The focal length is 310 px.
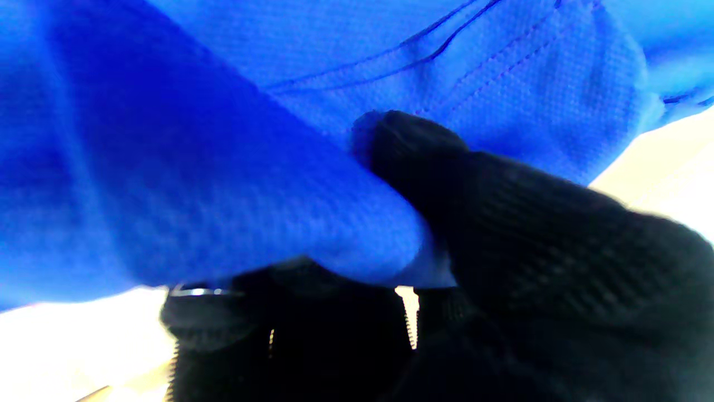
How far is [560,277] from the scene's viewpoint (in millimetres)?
52

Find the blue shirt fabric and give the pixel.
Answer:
[223,195]

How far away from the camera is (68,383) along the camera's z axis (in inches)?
8.75

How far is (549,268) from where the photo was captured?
0.052 metres
